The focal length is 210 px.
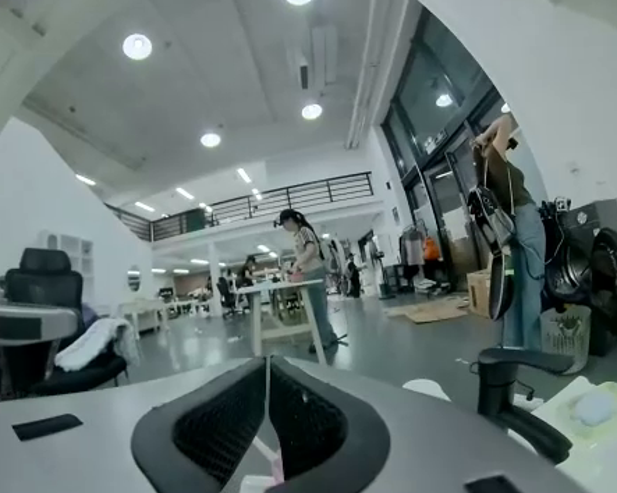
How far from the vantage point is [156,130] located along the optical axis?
15.374 feet

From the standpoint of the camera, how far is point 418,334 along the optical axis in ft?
6.830

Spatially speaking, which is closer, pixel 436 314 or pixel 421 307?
pixel 436 314

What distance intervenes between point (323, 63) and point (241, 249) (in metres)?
5.719

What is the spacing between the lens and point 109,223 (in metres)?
3.031

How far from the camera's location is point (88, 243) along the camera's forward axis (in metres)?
2.417

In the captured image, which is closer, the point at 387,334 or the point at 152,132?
the point at 387,334

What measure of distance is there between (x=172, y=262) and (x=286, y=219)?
6158 mm

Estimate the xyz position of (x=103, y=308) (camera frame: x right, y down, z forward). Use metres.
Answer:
(-3.546, 1.089, 2.528)

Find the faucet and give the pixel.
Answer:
(495, 393)

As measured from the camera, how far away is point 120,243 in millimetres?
3287

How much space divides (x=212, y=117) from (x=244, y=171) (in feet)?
6.352

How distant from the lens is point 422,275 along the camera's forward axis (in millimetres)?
4809

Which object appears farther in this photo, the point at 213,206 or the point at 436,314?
the point at 213,206

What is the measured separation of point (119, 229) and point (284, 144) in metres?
5.227

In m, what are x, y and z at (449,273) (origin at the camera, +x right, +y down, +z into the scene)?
(2.764, 0.495, 3.867)

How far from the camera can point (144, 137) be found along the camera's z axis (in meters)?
4.727

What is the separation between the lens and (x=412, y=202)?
198.25 inches
